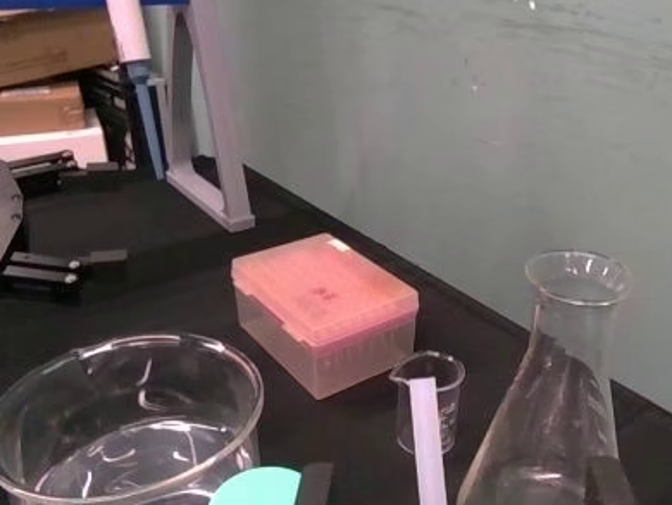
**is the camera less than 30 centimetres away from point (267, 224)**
no

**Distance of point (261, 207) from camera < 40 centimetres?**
no

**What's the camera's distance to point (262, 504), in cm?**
20.6 centimetres

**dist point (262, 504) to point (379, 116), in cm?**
89.7 centimetres

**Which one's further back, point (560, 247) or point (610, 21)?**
point (560, 247)

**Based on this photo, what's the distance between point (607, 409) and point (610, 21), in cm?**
51.1 centimetres

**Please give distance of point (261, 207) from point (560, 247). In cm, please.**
36.4 centimetres

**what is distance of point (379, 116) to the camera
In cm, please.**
105.1 centimetres

